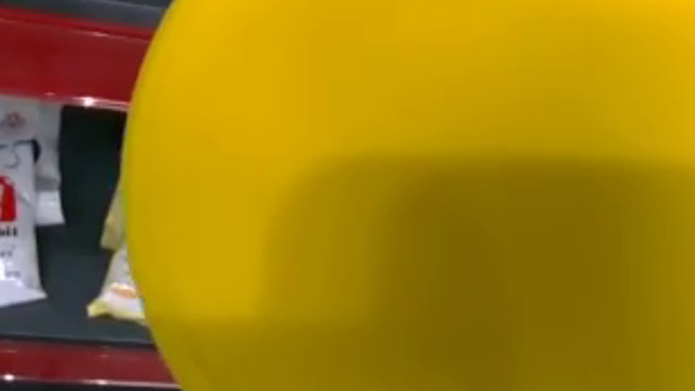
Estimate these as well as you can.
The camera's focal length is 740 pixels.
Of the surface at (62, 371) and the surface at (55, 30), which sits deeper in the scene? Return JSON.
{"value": "surface at (62, 371)"}
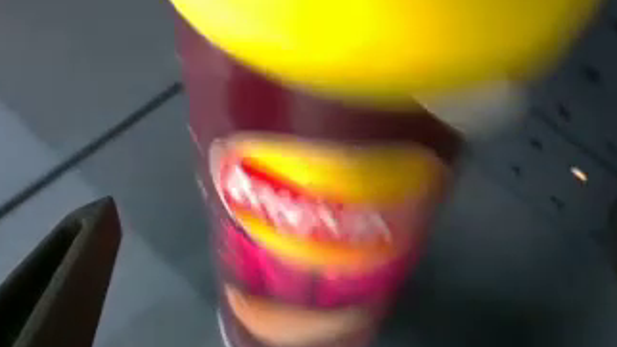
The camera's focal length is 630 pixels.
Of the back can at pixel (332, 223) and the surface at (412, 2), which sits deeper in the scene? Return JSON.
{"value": "back can at pixel (332, 223)"}
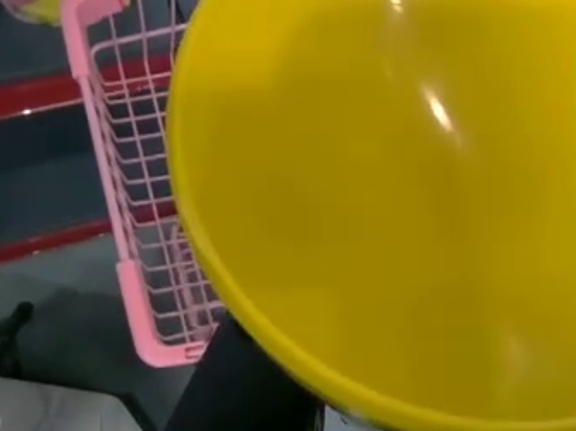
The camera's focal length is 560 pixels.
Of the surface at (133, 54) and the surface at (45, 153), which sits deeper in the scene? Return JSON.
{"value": "surface at (45, 153)"}
